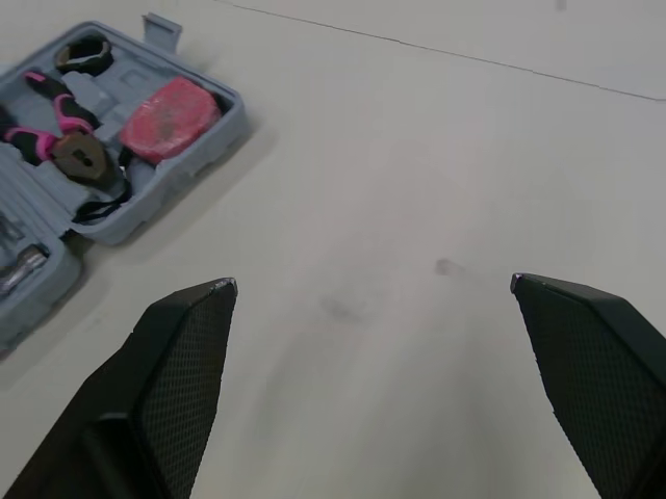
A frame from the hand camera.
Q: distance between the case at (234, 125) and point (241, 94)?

I'd say 0.043 meters.

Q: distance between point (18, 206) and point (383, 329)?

I'd say 0.211 meters.

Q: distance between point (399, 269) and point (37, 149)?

I'd say 0.230 meters.

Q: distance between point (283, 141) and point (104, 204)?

I'd say 0.106 meters.

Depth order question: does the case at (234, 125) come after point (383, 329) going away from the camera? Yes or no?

yes

